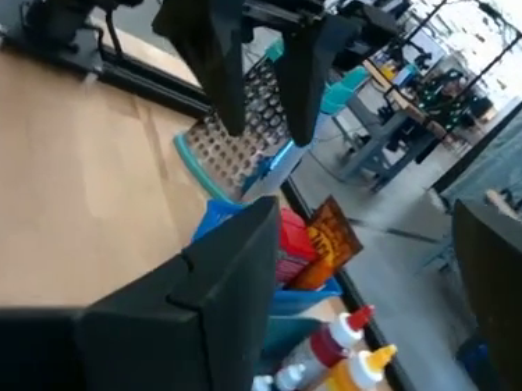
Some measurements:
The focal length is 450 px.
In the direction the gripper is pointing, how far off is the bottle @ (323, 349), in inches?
Roughly 8.1 in.
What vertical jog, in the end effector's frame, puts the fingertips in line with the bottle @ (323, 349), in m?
0.251 m down.
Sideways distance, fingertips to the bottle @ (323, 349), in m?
0.016 m to the left.
